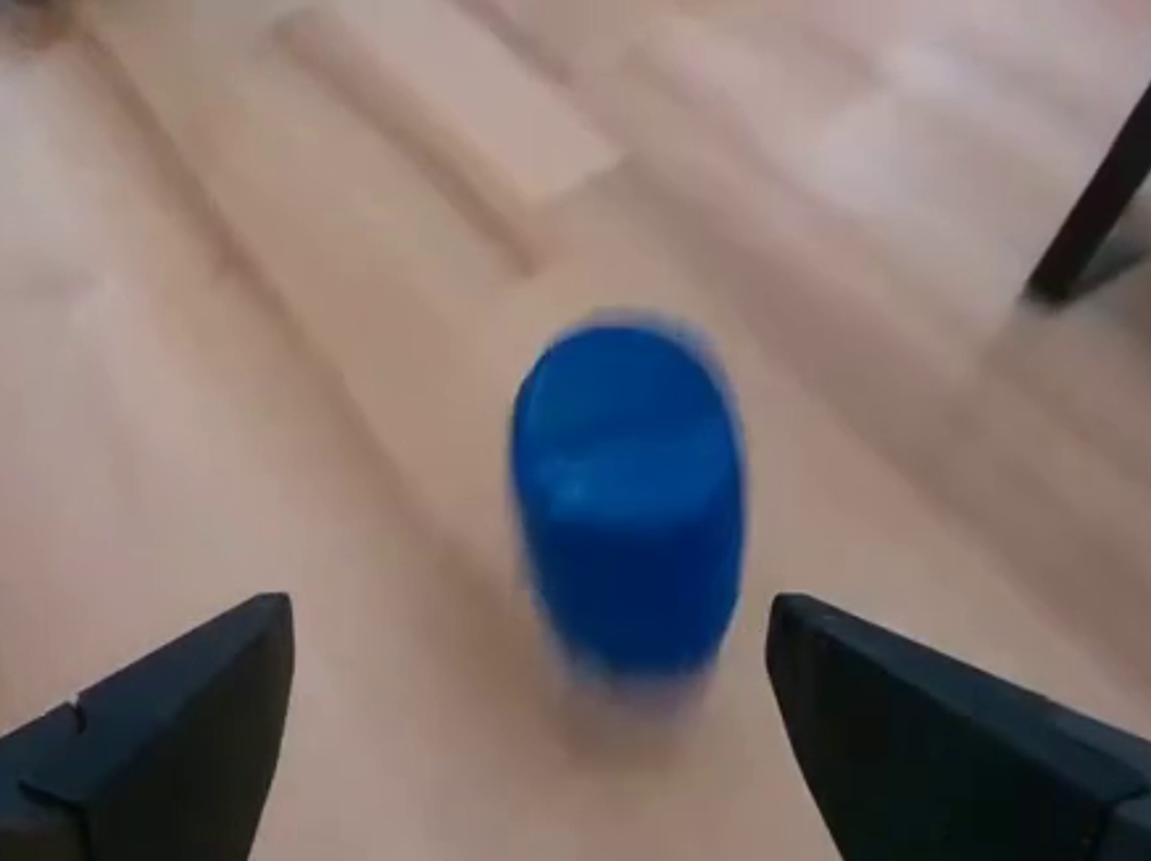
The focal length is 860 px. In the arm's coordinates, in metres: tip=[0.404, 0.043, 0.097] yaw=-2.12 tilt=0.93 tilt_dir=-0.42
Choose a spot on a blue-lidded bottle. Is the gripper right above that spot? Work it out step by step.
Blue-lidded bottle: pixel (625, 527)
Where the gripper would land: (585, 799)
Gap right in the picture ≈ 0.012 m
Gap up in the picture ≈ 0.024 m
Picture right, in the arm's axes = (cos(yaw), sin(yaw)) = (cos(-2.12), sin(-2.12)) = (-0.522, -0.853)
Picture up, in the arm's axes = (-sin(yaw), cos(yaw)) = (0.853, -0.522)
Move = gap right × picture right + gap up × picture up = 0.012 × (-0.522, -0.853) + 0.024 × (0.853, -0.522) = (0.014, -0.023) m
Target = tip + move = (0.404, 0.043) + (0.014, -0.023) = (0.418, 0.020) m
Distance to move = √(0.014² + (-0.023)²) = 0.027 m
Lined up (within 0.02 m)? 0.027 ≥ 0.02, so no
